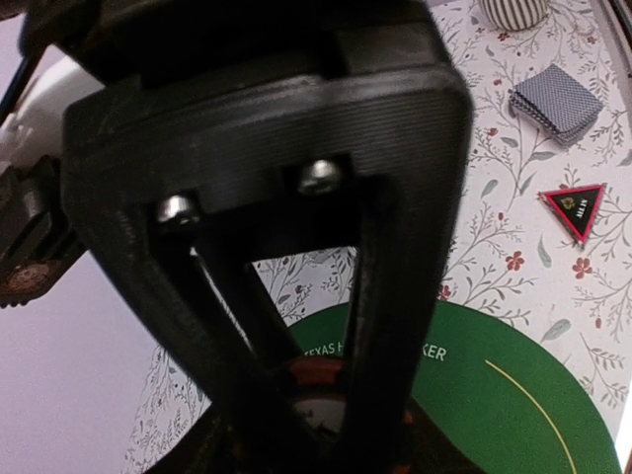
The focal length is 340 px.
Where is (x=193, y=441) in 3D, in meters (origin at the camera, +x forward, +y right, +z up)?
(0.062, -0.027, -0.047)

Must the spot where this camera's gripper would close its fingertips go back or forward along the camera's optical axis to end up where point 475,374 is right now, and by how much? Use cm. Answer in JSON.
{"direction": "forward", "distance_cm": 14.9}

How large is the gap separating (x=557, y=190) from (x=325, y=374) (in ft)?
0.987

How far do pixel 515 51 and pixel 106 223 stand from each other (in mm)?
482

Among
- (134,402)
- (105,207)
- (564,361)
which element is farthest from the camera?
(134,402)

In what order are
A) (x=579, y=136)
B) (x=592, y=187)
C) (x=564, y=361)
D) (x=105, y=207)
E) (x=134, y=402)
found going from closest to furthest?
(x=105, y=207) → (x=564, y=361) → (x=592, y=187) → (x=579, y=136) → (x=134, y=402)

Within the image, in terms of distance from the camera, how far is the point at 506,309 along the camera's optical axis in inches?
9.90

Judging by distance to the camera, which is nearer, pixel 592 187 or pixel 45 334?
pixel 592 187

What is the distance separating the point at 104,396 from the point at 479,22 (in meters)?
0.928

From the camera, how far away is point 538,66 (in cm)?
31.3

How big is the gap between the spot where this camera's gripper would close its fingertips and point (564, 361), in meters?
0.229

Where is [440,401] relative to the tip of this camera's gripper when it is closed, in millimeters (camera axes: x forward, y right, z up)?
(157, 109, -93)

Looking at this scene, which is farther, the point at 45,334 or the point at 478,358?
the point at 45,334

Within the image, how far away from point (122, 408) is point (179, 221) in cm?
70.6

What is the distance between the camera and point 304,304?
0.403m

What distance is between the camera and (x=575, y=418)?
0.173 meters

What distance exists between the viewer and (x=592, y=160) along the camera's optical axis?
240mm

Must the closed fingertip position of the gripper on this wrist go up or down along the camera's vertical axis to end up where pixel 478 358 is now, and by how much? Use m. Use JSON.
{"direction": "down", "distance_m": 0.055}

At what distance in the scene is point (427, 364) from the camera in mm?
274

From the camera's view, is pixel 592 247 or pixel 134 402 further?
pixel 134 402

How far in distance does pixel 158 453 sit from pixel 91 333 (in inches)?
9.82

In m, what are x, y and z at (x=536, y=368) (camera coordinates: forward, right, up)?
(0.212, 0.177, -0.108)

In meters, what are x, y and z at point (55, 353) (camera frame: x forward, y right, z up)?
(0.454, -0.461, -0.215)

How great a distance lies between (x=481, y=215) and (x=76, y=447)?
0.786 metres

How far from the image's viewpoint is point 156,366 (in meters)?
0.569

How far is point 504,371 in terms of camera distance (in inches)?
8.99

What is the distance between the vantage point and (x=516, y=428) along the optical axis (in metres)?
0.200
